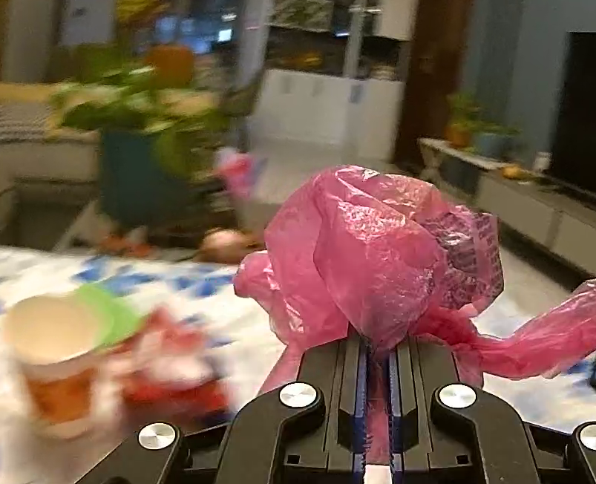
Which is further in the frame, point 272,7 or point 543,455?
point 272,7

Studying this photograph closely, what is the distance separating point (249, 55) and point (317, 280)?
200.15 inches

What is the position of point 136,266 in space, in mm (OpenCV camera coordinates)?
(-206, 33, 551)

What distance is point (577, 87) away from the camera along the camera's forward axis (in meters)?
1.878

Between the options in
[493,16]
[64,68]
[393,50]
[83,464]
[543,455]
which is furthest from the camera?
[393,50]

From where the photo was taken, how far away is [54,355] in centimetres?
24.3

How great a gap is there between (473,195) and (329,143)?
94.85 inches

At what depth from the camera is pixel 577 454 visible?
0.060 metres

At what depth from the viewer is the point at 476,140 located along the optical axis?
2.600 metres

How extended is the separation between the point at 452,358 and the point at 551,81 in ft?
9.247

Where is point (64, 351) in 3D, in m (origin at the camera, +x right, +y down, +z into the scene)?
(-0.146, 0.069, 0.248)

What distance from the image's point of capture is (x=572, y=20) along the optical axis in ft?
6.673

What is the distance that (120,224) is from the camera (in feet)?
2.282

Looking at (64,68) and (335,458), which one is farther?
(64,68)

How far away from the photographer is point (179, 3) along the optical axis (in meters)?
4.420

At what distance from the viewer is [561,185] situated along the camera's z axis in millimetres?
2079

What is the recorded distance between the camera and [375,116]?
4594 millimetres

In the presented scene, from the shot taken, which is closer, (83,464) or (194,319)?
(83,464)

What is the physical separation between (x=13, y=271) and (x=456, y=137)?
283.9 centimetres

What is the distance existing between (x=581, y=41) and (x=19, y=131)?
280.1cm

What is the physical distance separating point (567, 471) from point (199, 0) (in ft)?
17.286

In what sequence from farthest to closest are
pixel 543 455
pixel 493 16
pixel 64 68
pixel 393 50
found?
pixel 393 50
pixel 64 68
pixel 493 16
pixel 543 455

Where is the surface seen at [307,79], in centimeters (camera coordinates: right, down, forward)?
(7.3, -180.9, 486.1)
